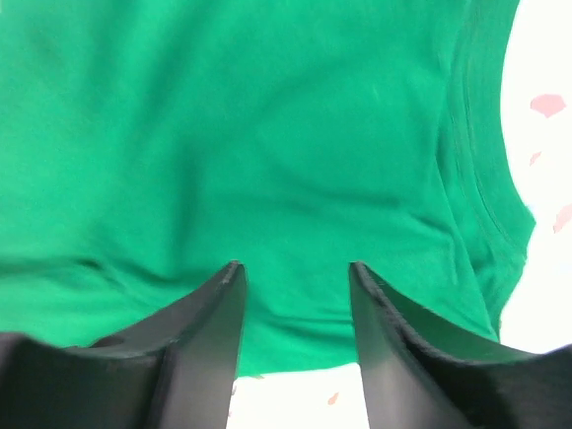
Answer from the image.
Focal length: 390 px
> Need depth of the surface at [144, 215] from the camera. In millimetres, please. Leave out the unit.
197
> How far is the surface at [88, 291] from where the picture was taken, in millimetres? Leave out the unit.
214
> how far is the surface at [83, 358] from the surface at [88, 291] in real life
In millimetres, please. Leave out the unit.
195
